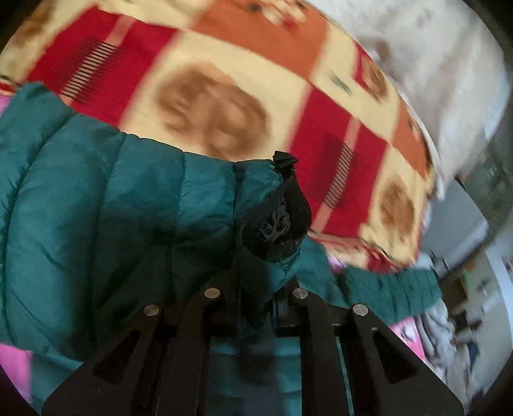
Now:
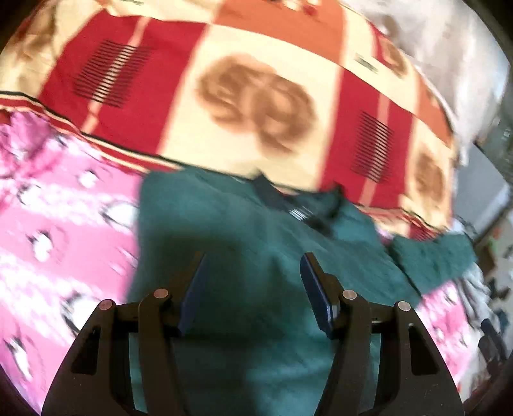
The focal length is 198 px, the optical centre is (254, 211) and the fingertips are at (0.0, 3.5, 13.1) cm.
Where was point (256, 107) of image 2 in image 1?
[209, 118]
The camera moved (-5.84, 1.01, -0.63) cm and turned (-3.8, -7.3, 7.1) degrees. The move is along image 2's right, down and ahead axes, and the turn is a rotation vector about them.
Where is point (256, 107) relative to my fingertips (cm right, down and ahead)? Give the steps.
In image 1: (209, 118)
Lens distortion: too large to triangulate
Depth by eye ≈ 28.3 cm
Right of the camera ≈ 0.4 cm
Down from the camera ≈ -16.5 cm
From the fingertips = (right, down, depth) − fingertips = (0.4, -16.5, 28.3) − (0.0, 3.5, 13.1) = (0.4, -20.0, 15.2) cm
Between the fingers? no
